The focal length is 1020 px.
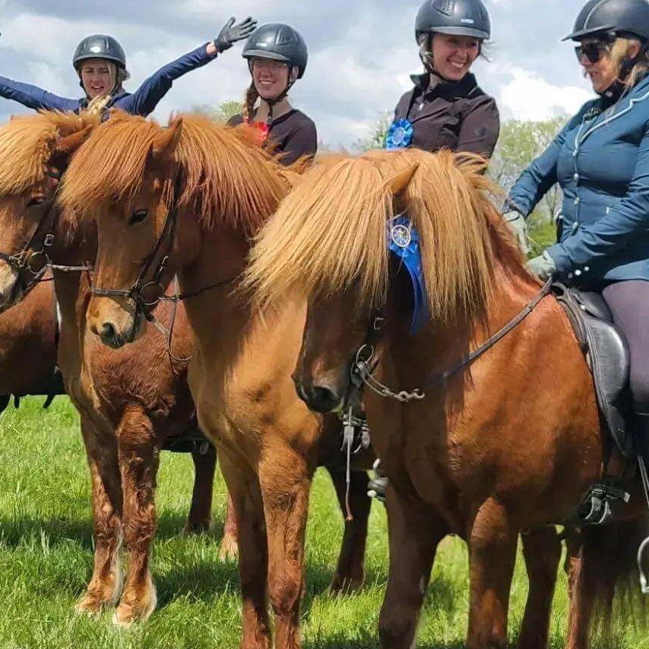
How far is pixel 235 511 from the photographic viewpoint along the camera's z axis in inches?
208

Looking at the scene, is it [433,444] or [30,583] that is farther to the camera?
[30,583]

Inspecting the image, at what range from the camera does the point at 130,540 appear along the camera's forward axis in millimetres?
6088

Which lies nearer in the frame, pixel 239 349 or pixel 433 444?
pixel 433 444

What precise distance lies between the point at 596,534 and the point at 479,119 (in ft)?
7.50

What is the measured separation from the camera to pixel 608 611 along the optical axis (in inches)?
215

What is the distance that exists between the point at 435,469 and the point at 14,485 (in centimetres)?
626

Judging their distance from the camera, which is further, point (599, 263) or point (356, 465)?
point (356, 465)

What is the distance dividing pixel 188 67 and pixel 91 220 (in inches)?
75.9

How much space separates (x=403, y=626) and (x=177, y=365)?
2.23m

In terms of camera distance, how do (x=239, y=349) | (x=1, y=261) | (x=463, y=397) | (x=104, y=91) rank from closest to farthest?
(x=463, y=397) < (x=239, y=349) < (x=1, y=261) < (x=104, y=91)

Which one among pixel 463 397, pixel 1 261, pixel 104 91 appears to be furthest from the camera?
pixel 104 91

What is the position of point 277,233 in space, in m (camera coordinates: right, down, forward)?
(-0.18, -0.35, 3.87)

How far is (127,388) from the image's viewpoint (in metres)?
5.98

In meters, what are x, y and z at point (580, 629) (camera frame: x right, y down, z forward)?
(1.35, 1.60, 5.54)

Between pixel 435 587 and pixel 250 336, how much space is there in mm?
3616

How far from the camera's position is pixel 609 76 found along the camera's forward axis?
462cm

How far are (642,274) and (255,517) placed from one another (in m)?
2.28

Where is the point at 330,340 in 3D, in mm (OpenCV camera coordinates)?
(23, 60, 3852)

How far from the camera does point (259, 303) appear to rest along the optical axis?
4823 millimetres

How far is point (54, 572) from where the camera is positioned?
22.7 feet

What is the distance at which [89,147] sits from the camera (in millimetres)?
4750

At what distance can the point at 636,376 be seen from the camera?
4266 millimetres
